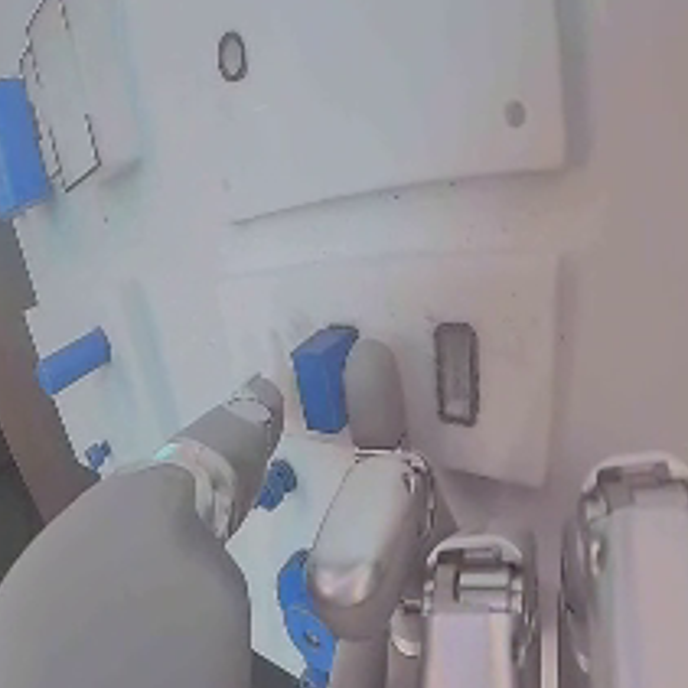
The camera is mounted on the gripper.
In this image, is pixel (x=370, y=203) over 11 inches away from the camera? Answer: No.
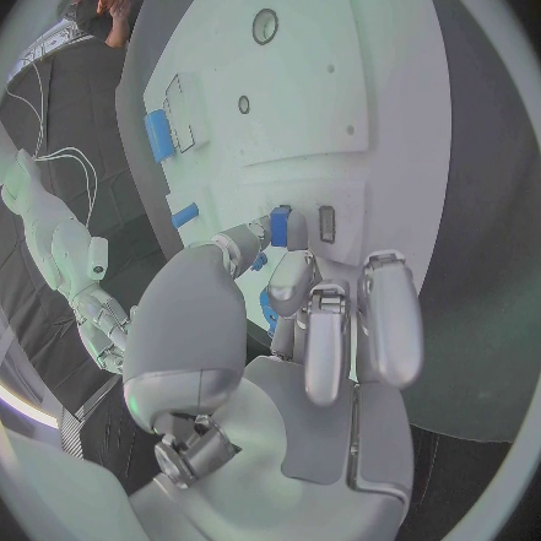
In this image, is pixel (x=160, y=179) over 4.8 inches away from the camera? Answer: Yes.
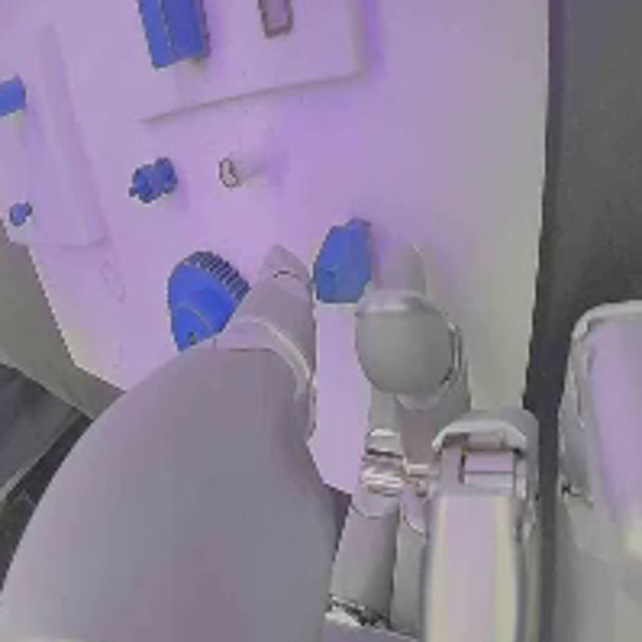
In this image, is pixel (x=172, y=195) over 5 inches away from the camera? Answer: Yes.
